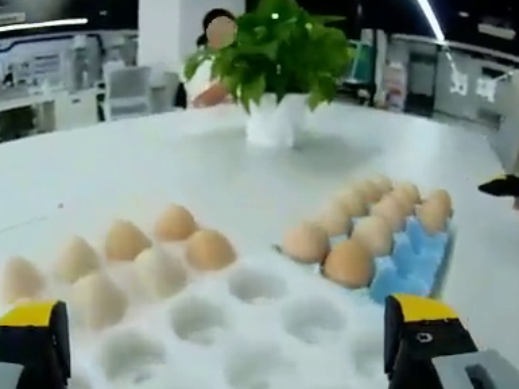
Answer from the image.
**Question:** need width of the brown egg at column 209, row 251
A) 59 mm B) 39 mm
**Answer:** B)

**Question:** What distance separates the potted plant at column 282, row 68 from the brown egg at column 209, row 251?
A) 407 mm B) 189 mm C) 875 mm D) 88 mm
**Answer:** A)

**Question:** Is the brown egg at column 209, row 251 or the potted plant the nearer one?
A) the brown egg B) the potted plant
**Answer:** A)

